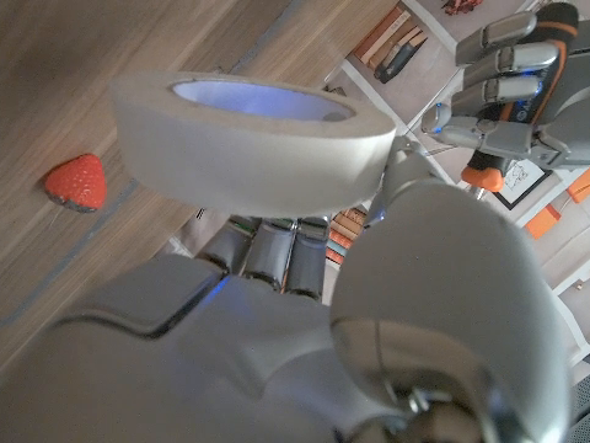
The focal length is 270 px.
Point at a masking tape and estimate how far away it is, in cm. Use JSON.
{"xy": [253, 137], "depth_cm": 7.4}
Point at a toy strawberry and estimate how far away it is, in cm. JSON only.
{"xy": [75, 183], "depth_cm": 23.4}
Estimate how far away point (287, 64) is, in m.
0.404
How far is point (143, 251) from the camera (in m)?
0.550
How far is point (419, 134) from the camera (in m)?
0.567
